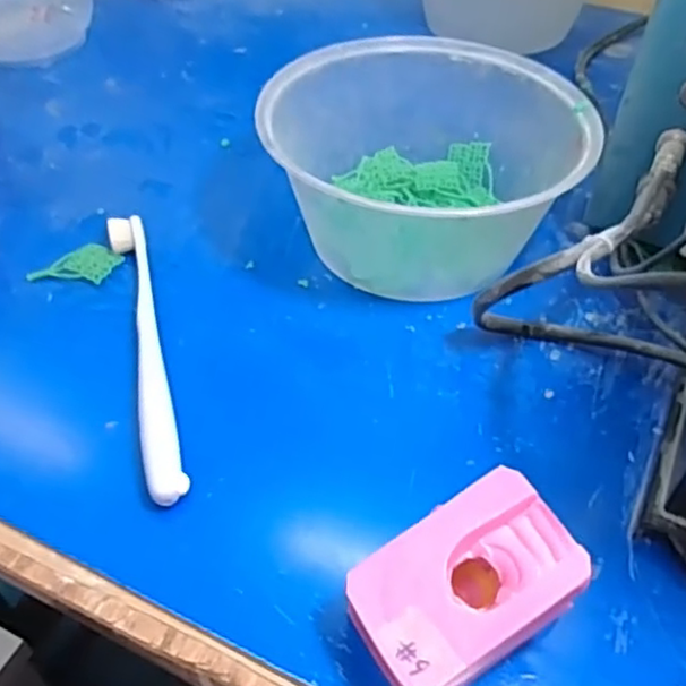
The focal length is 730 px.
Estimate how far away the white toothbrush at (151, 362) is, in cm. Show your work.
Opposite edges: (119, 217), (171, 506)
Actual size parallel to the image plane: about 13.9 cm
Size in pixels = sqrt((171 - 119)^2 + (506 - 217)^2) = 294 px
Distance from the camera = focal length * actual size / size in pixels = 730 * 13.9 / 294 = 34.5 cm
